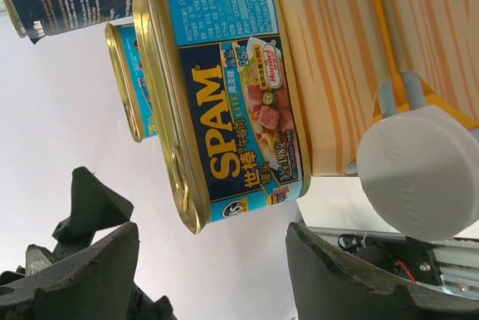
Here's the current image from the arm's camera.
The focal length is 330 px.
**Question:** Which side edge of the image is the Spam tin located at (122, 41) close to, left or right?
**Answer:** left

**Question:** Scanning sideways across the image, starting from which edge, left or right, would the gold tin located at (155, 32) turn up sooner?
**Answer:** left

